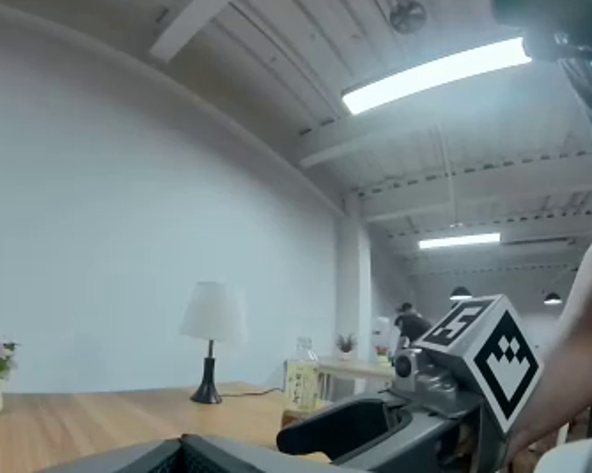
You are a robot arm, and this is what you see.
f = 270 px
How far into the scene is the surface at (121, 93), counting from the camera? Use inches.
49.9

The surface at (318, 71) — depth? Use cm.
193.9

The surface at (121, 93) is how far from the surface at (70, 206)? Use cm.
77.3

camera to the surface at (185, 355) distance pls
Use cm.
130.6

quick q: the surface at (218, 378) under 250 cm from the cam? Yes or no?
yes

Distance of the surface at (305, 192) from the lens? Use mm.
2778

